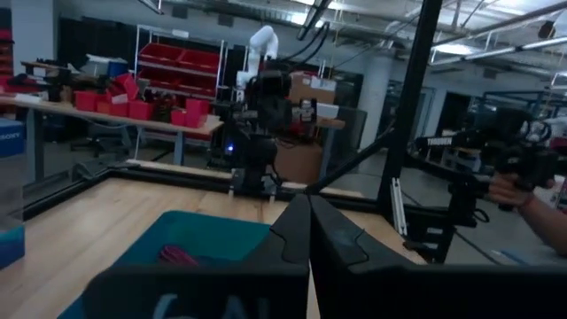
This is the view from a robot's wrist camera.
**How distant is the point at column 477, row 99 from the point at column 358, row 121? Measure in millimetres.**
3103 mm

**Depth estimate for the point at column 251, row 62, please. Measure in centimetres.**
236.5 cm

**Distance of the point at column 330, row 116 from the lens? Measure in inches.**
91.5 in

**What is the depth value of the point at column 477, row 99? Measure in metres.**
4.832 m

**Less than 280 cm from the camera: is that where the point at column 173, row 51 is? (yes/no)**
no

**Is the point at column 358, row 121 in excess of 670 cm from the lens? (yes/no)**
no

